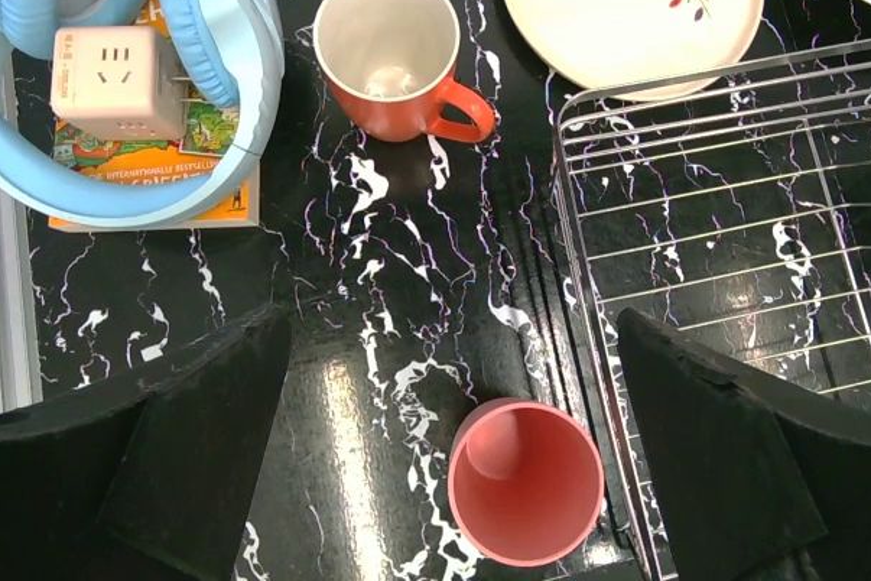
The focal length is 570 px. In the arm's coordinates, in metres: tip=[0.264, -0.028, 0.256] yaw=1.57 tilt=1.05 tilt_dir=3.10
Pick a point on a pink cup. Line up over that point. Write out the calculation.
Pink cup: pixel (526, 483)
Spot straight below the gripper: (437, 330)
Offset right in the image ≈ 0.056 m
Offset up in the image ≈ -0.093 m
Image right, in the arm's axes = (cos(yaw), sin(yaw)) = (cos(1.57), sin(1.57)) = (0.001, 1.000)
Image up, in the arm's axes = (-sin(yaw), cos(yaw)) = (-1.000, 0.001)
Move = offset right · image right + offset up · image up = 0.056 · (0.001, 1.000) + (-0.093) · (-1.000, 0.001) = (0.093, 0.056) m
Goal = tip + move = (0.264, -0.028) + (0.093, 0.056) = (0.357, 0.028) m
Length of the move = √(0.093² + 0.056²) = 0.109 m
Lined up already (within 0.02 m)? 0.109 ≥ 0.02, so no
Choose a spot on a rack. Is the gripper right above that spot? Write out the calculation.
Rack: pixel (744, 211)
Spot straight below the gripper: (437, 330)
Offset right in the image ≈ 0.229 m
Offset up in the image ≈ 0.090 m
Image right, in the arm's axes = (cos(yaw), sin(yaw)) = (cos(1.57), sin(1.57)) = (0.001, 1.000)
Image up, in the arm's axes = (-sin(yaw), cos(yaw)) = (-1.000, 0.001)
Move = offset right · image right + offset up · image up = 0.229 · (0.001, 1.000) + 0.090 · (-1.000, 0.001) = (-0.090, 0.229) m
Goal = tip + move = (0.264, -0.028) + (-0.090, 0.229) = (0.174, 0.201) m
Length of the move = √((-0.090)² + 0.229²) = 0.246 m
Lined up (within 0.02 m)? 0.246 ≥ 0.02, so no
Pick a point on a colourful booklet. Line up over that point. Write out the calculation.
Colourful booklet: pixel (109, 161)
Spot straight below the gripper: (437, 330)
Offset right in the image ≈ -0.220 m
Offset up in the image ≈ 0.109 m
Image right, in the arm's axes = (cos(yaw), sin(yaw)) = (cos(1.57), sin(1.57)) = (0.001, 1.000)
Image up, in the arm's axes = (-sin(yaw), cos(yaw)) = (-1.000, 0.001)
Move = offset right · image right + offset up · image up = -0.220 · (0.001, 1.000) + 0.109 · (-1.000, 0.001) = (-0.109, -0.220) m
Goal = tip + move = (0.264, -0.028) + (-0.109, -0.220) = (0.155, -0.248) m
Length of the move = √((-0.109)² + (-0.220)²) = 0.246 m
Lined up already (within 0.02 m)? 0.246 ≥ 0.02, so no
